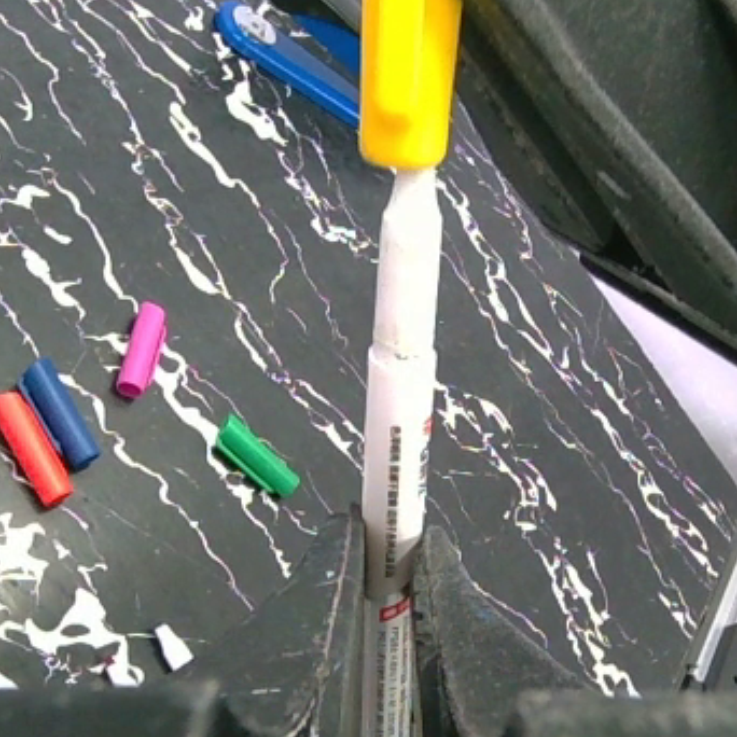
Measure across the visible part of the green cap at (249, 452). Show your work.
Physical span ~ 4.0 cm
Edges: (221, 428), (293, 490)
Span in the image = sqrt((293 - 221)**2 + (490 - 428)**2) = 95 px
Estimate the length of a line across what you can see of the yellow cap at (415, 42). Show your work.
Physical span ~ 1.1 cm
Edges: (360, 41), (457, 44)
Span in the image = sqrt((457 - 360)**2 + (44 - 41)**2) = 97 px
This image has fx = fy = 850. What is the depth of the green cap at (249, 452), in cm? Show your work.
Depth = focal length * physical span / span in the image = 850 * 4.0 / 95 = 35.8 cm
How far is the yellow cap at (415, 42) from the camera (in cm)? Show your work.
Depth = focal length * physical span / span in the image = 850 * 1.1 / 97 = 9.6 cm
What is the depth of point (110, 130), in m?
0.396
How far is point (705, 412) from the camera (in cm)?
70.1
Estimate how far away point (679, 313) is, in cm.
15.0
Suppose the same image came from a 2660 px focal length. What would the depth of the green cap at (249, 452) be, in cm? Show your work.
Depth = focal length * physical span / span in the image = 2660 * 4.0 / 95 = 112.0 cm
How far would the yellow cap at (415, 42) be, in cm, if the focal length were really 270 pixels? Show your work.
Depth = focal length * physical span / span in the image = 270 * 1.1 / 97 = 3.1 cm
